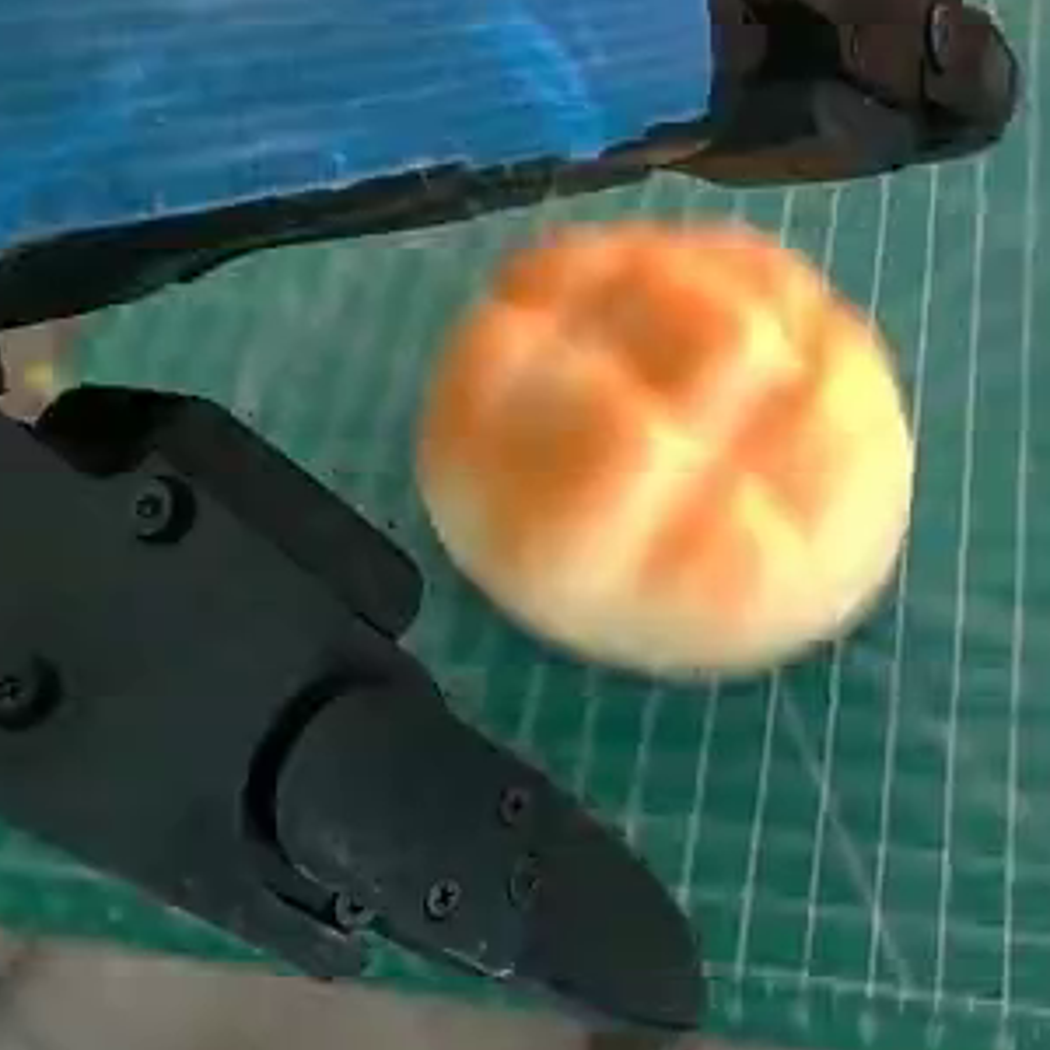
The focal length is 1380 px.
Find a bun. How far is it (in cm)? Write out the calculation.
Pixel: (666, 453)
Endpoints: (418, 449), (915, 449)
Size in the image = 915 - 418 = 497 px
Actual size ≈ 7.3 cm
Distance = focal length * actual size / size in the image = 1380 * 7.3 / 497 = 20.3 cm
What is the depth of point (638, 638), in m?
0.195
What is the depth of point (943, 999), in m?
0.192
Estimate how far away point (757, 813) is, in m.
0.208
